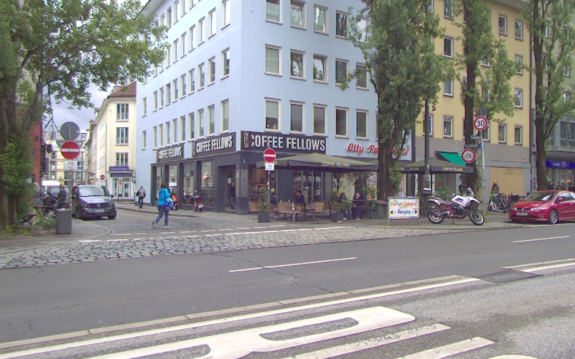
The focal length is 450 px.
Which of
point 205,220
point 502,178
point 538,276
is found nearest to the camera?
point 538,276

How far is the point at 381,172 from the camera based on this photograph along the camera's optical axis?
72.2 ft

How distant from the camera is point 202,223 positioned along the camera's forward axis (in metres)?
17.3

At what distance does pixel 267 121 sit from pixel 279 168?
2992 millimetres

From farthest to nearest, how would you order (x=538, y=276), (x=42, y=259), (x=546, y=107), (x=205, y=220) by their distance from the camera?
(x=546, y=107), (x=205, y=220), (x=42, y=259), (x=538, y=276)

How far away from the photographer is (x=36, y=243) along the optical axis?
418 inches

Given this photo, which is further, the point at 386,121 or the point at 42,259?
the point at 386,121

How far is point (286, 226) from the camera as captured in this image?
50.2 feet

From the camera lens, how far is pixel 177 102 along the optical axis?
32516 mm

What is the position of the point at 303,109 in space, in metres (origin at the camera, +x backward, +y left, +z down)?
(-26.72, -0.93, -4.00)

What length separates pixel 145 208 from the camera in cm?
3215

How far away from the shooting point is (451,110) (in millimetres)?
34187

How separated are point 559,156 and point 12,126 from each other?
1724 inches

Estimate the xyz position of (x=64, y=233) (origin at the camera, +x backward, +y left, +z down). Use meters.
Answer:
(-13.53, 6.90, 1.60)

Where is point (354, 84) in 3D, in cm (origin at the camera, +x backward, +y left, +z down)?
(-2911, -430, -588)

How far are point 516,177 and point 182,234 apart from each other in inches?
1346

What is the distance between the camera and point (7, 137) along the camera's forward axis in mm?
13110

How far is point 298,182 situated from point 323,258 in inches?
694

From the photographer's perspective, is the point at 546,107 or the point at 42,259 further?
the point at 546,107

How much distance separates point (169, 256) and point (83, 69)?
880 centimetres

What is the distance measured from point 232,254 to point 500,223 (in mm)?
12238

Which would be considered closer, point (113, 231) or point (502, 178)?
point (113, 231)

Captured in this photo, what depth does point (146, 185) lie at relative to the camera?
39.2m
